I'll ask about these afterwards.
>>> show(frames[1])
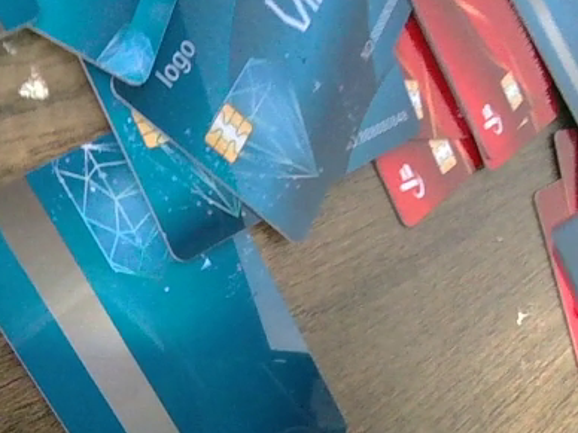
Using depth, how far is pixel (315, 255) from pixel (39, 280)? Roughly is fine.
6 centimeters
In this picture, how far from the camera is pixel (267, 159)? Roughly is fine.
13 centimeters
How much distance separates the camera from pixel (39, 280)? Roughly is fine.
10 centimeters
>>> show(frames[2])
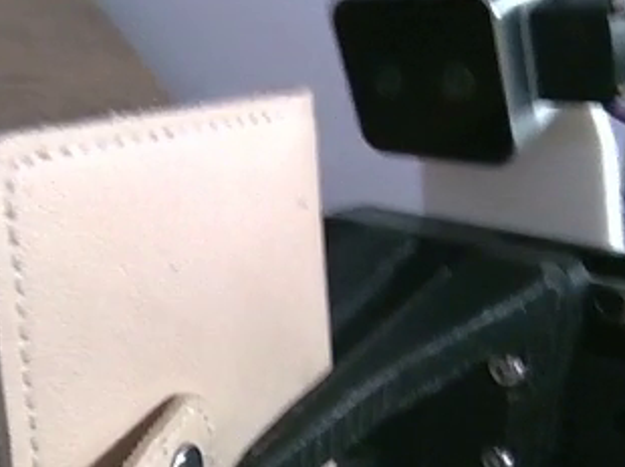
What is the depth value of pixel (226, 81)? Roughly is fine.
74 centimeters
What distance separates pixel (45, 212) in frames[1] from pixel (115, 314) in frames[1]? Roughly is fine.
2 centimeters
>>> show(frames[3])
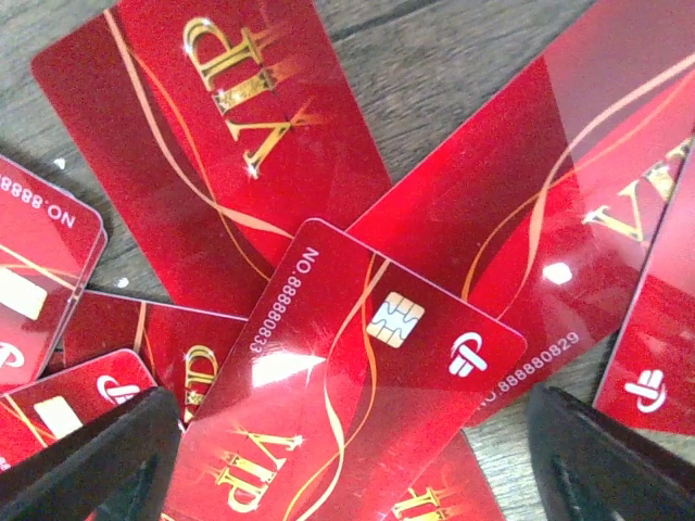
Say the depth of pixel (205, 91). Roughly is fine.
8 centimeters
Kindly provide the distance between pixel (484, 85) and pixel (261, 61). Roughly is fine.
4 centimeters
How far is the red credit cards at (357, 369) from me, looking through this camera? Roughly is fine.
9 centimeters
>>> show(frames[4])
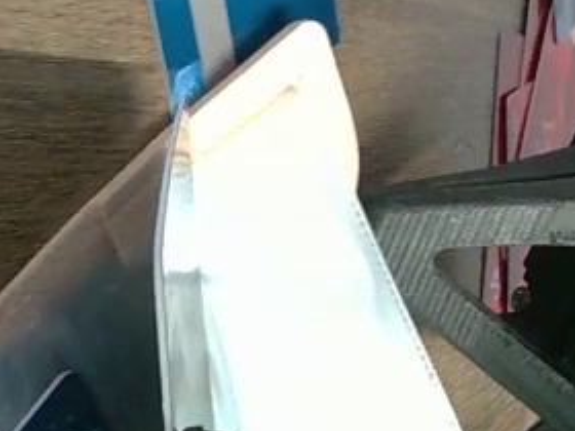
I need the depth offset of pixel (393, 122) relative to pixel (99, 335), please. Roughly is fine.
8 centimeters
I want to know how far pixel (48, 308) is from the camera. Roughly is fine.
11 centimeters
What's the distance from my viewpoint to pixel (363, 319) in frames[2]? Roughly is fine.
17 centimeters
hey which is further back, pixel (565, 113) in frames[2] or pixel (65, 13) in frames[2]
pixel (65, 13) in frames[2]
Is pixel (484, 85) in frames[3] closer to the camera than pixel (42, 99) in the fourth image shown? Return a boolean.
true
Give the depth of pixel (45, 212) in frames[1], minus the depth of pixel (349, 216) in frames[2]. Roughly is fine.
-11 centimeters
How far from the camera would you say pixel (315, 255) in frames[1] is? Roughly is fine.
14 centimeters
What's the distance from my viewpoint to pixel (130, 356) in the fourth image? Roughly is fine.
12 centimeters
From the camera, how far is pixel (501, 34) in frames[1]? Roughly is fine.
20 centimeters
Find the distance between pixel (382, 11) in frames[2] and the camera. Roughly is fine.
18 centimeters
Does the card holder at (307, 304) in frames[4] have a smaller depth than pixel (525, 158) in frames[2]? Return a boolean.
true
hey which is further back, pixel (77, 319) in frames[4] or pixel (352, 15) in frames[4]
pixel (352, 15) in frames[4]
